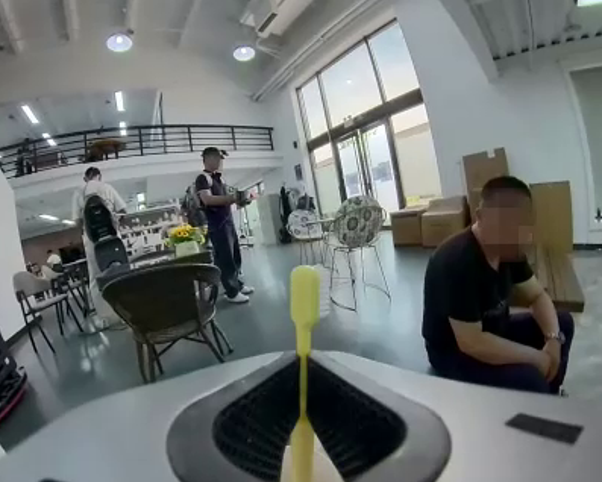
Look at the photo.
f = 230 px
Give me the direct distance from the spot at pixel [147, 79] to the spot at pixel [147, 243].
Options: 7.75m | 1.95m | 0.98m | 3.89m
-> 3.89m
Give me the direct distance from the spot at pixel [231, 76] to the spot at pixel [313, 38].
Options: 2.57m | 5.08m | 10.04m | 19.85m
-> 2.57m
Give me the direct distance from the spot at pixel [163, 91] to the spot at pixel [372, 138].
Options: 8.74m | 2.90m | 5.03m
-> 5.03m
